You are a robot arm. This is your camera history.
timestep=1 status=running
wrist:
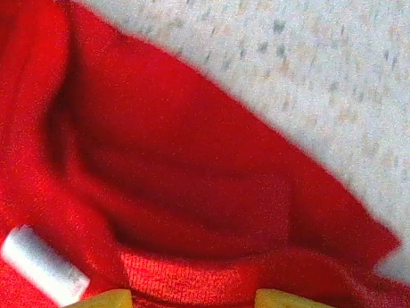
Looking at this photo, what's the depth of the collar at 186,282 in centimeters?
9.4
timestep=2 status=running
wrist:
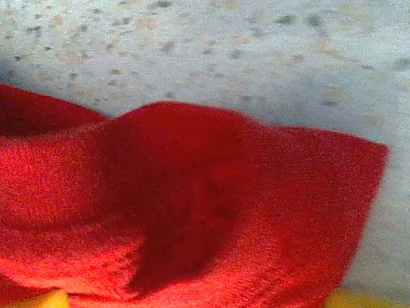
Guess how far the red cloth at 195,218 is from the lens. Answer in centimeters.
9.2
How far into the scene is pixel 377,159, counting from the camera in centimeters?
8.2
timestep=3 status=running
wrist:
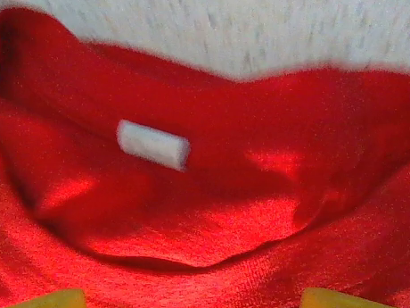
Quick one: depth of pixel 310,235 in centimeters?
11.6
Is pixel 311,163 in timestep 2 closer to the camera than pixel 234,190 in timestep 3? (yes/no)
Yes.
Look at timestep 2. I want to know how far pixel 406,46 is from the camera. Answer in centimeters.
8.2
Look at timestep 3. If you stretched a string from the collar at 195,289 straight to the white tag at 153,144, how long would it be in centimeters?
5.1
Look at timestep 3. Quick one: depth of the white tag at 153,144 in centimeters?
12.2
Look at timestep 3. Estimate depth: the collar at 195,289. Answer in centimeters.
11.2
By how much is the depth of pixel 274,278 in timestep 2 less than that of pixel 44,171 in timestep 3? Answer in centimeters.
3.8
